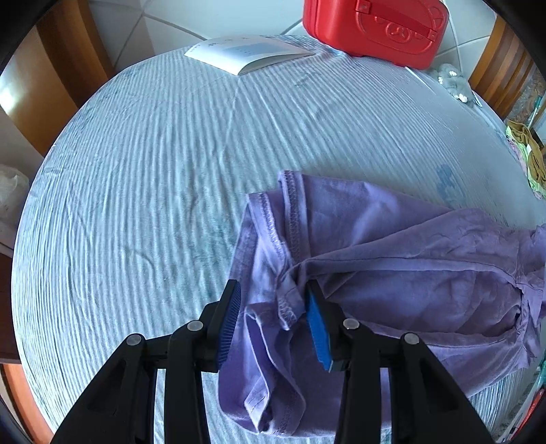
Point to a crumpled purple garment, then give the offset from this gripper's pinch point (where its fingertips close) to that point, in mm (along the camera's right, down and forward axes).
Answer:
(392, 259), offset (88, -15, 3)

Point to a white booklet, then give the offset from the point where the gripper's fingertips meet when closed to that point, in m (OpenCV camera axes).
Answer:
[246,51], offset (-0.039, -0.331, 0.119)

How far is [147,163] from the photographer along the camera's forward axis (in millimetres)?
179

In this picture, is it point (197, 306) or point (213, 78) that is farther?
point (213, 78)

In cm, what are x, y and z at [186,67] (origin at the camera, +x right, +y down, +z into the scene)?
(-14.0, -27.4, 25.1)

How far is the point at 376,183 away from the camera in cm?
17.0

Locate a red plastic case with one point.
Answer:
(375, 27)

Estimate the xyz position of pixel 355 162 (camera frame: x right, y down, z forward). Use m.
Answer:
(0.080, -0.065, 0.178)

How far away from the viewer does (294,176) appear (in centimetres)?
15.7

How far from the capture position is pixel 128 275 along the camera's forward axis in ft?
0.464

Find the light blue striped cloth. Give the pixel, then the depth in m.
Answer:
(153, 204), 0.162 m

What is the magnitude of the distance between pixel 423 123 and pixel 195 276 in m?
0.338

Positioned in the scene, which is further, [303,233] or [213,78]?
[213,78]

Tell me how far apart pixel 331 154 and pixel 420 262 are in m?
0.122

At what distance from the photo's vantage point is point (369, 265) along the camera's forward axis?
0.133m

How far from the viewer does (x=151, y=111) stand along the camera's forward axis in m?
0.211

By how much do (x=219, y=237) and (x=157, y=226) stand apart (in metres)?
0.056

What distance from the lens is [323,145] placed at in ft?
0.605

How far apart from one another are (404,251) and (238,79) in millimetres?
278

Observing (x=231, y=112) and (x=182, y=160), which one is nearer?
(x=182, y=160)

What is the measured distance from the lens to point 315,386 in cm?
11.2
